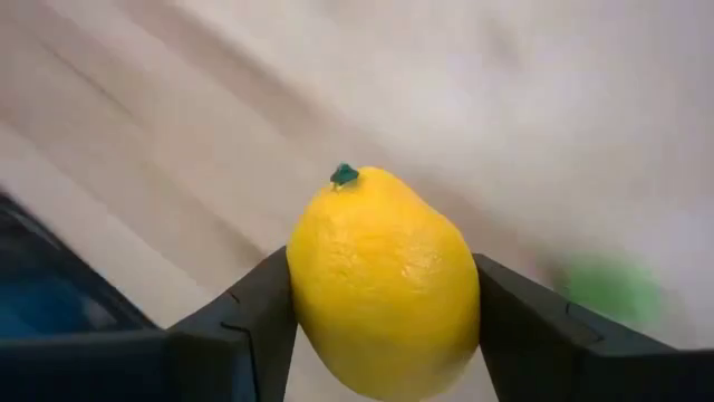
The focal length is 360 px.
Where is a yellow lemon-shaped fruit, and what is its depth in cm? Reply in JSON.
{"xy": [385, 275], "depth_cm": 7.6}
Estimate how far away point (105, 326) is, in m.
0.258
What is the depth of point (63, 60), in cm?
24.9
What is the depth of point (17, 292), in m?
0.232
